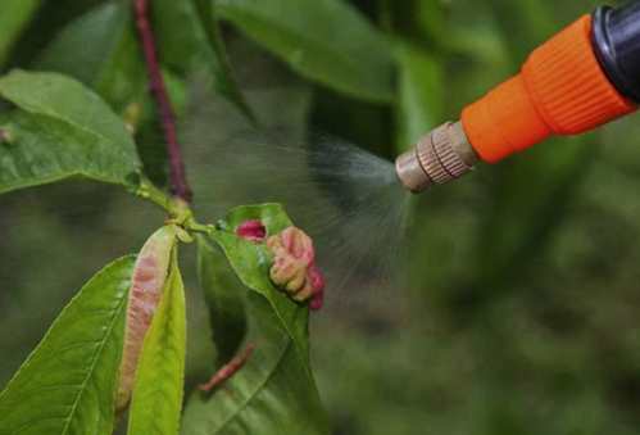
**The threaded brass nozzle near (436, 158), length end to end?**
2.2 centimetres

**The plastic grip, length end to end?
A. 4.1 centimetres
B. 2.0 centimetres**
A

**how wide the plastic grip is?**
2.2 centimetres

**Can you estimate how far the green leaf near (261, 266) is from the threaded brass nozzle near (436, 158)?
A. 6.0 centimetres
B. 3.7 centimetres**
A

